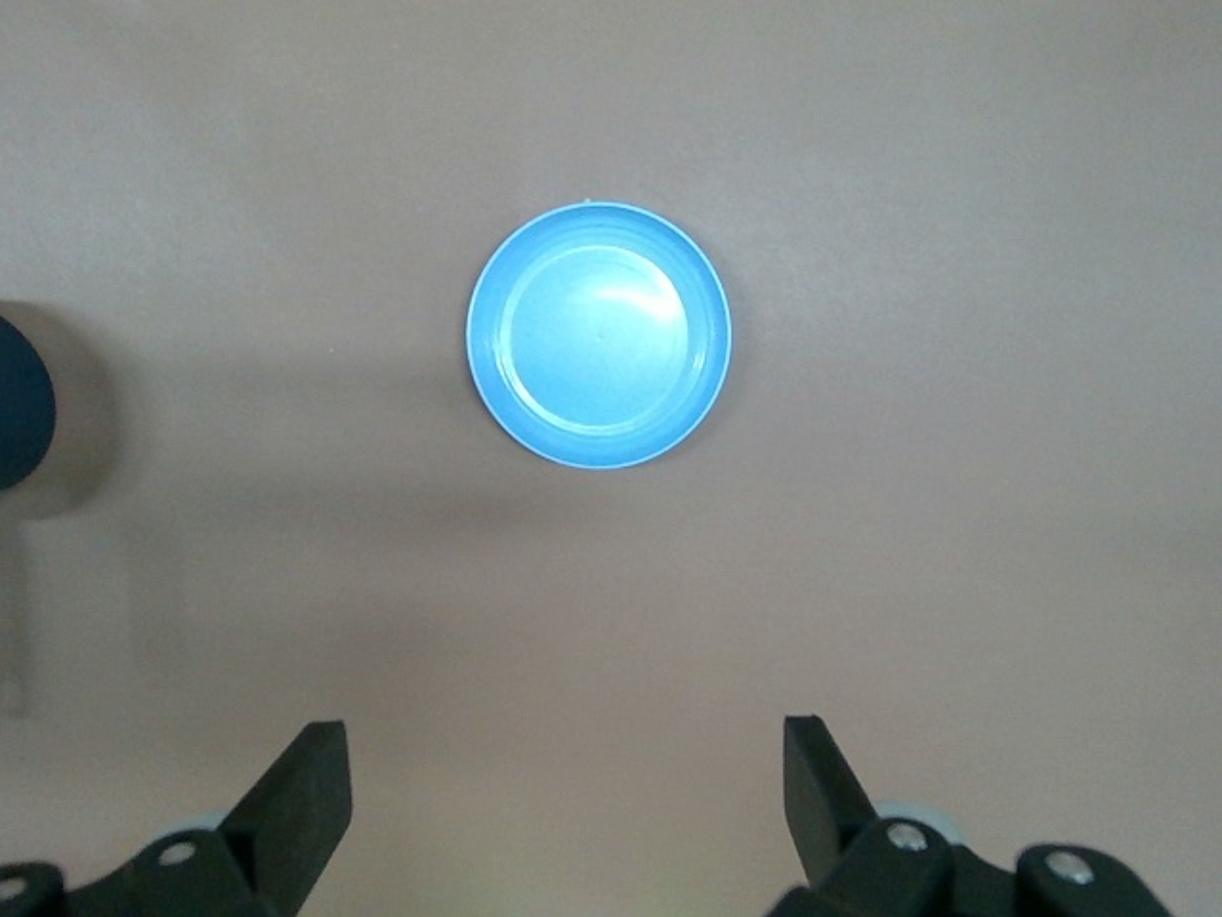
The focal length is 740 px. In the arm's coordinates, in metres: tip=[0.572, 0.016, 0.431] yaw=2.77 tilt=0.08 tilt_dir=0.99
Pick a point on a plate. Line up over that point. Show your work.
Plate: pixel (600, 314)
Where the gripper would land: (604, 434)
Gap right in the image ≈ -0.002 m
Gap up in the image ≈ 0.093 m
Image right, in the arm's axes = (cos(yaw), sin(yaw)) = (cos(2.77), sin(2.77)) = (-0.932, 0.363)
Image up, in the arm's axes = (-sin(yaw), cos(yaw)) = (-0.363, -0.932)
Move = gap right * image right + gap up * image up = -0.002 * (-0.932, 0.363) + 0.093 * (-0.363, -0.932) = (-0.032, -0.087) m
Target = tip + move = (0.572, 0.016) + (-0.032, -0.087) = (0.540, -0.071) m
Length of the move = sqrt((-0.032)^2 + (-0.087)^2) = 0.093 m
Lined up before moving (within 0.02 m)? 0.093 >= 0.02, so no
